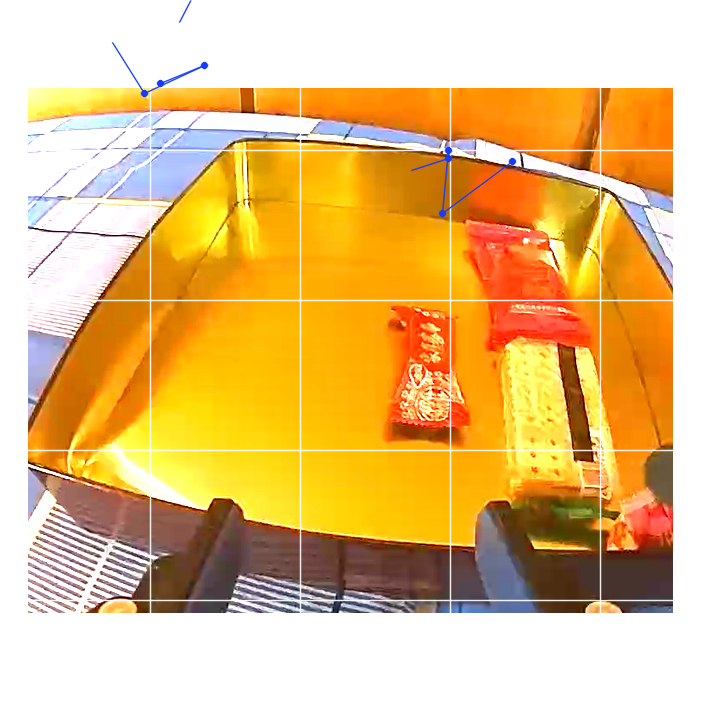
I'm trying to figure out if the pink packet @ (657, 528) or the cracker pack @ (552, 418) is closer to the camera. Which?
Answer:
The pink packet is the nearer one.
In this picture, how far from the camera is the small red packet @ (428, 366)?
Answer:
Close to 24.1 cm.
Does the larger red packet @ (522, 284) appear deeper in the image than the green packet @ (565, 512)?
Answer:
yes
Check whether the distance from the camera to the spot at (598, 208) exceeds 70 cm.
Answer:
no
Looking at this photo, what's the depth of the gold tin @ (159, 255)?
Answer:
It's 26.7 cm away.
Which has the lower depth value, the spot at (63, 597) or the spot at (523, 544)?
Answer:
The spot at (523, 544) is nearer the lens.
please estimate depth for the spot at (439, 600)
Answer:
17.9 cm.
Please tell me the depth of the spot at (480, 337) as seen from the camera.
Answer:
About 28.6 cm.
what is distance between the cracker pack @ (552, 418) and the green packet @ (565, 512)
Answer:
Straight line: 4.4 cm.
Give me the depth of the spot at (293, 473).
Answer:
Depth: 22.0 cm.
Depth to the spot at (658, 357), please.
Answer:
Approximately 24.9 cm.
